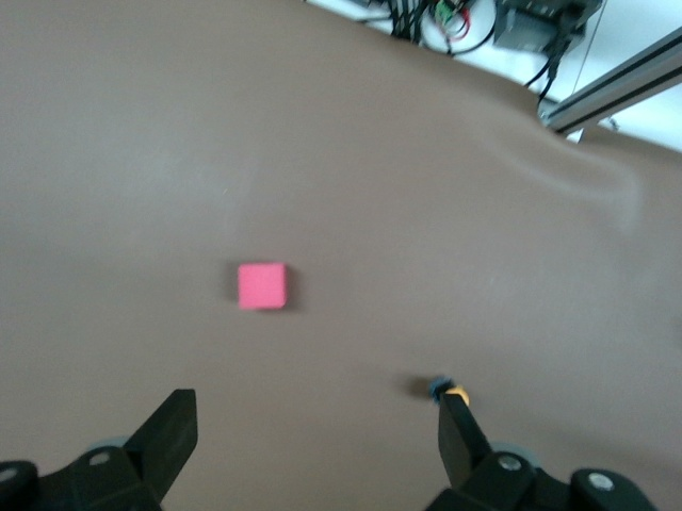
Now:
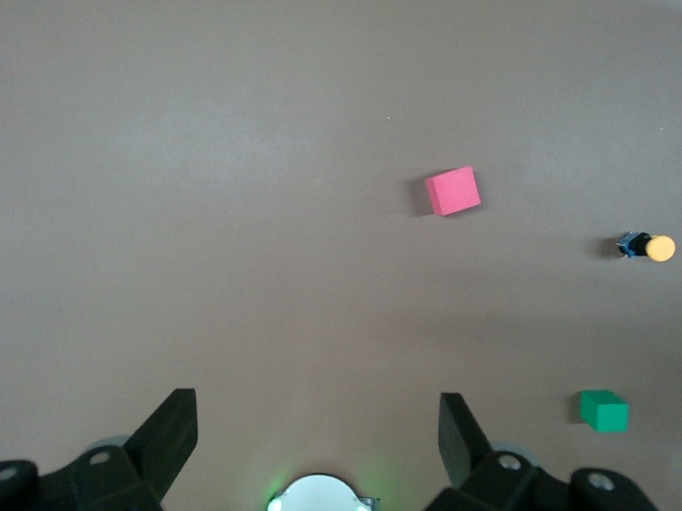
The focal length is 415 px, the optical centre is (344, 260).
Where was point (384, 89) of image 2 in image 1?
[225, 164]
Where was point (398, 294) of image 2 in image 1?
[184, 380]
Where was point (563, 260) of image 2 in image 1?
[370, 388]
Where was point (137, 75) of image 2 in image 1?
out of view
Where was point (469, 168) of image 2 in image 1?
[281, 265]
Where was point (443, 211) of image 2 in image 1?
[244, 304]
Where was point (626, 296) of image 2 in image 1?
[428, 442]
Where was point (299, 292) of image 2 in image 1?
[75, 351]
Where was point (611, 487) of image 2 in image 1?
on the gripper
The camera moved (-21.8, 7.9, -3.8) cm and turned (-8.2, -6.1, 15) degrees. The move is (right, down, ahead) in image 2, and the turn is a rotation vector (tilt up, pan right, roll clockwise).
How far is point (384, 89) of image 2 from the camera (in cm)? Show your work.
In image 1: (225, 164)
Lens distortion: small
With the camera's turn undone = (225, 164) rotated by (8.2, 6.1, -15) degrees = (239, 133)
Shift in x = 239 - 384 = -145 px
Pixels from centre = 239 - 344 = -105 px
Depth = (focal length * move right - pixels from centre * move ahead) / shift = (415 * (-21.8) - (-105) * (-3.8)) / (-145) = (-9047 - 399) / (-145) = -9446 / (-145) = 65.1 cm
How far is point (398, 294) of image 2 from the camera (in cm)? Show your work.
In image 1: (184, 380)
Lens distortion: small
With the camera's turn undone = (184, 380) rotated by (8.2, 6.1, -15) degrees = (263, 345)
Shift in x = 263 - 398 = -135 px
Pixels from centre = 263 - 344 = -81 px
Depth = (focal length * move right - pixels from centre * move ahead) / shift = (415 * (-21.8) - (-81) * (-3.8)) / (-135) = (-9047 - 307.8) / (-135) = -9354.8 / (-135) = 69.3 cm
